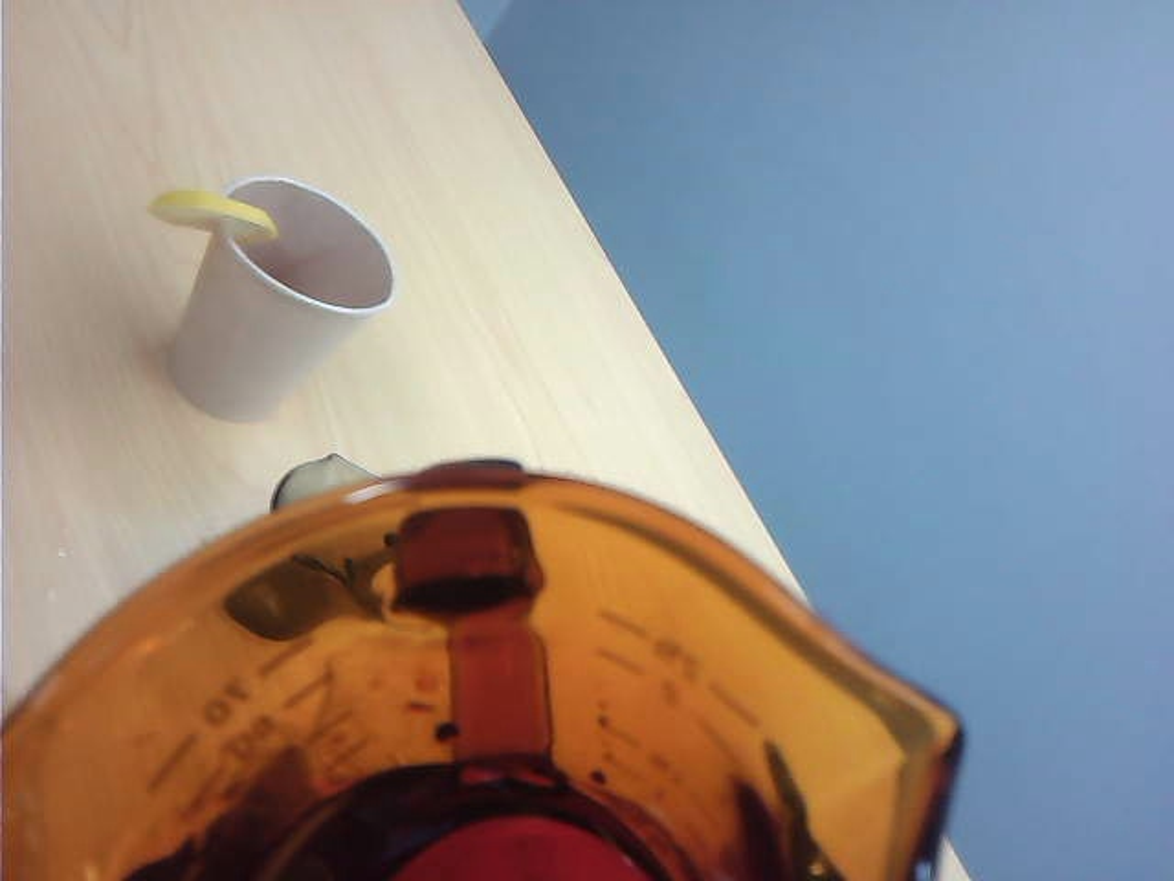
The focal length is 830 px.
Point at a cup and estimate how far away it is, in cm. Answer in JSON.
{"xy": [276, 303], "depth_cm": 32.7}
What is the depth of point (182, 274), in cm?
41.9
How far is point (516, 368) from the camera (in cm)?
56.2
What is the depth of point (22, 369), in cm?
33.5
